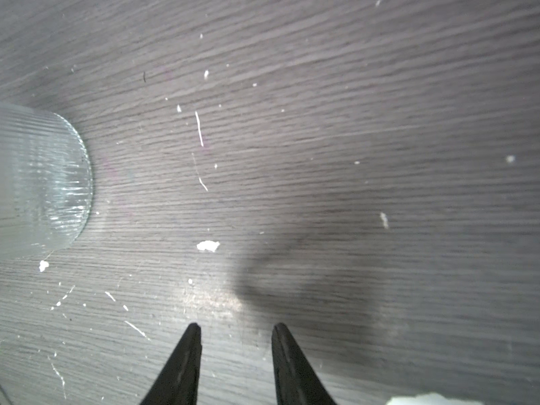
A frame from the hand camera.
From where the picture was taken, the point at (141, 309) is about 12.7 cm away.
From where the picture was taken, the point at (238, 101) is about 10.7 cm away.
From where the picture was taken, the point at (224, 141) is about 11.0 cm away.
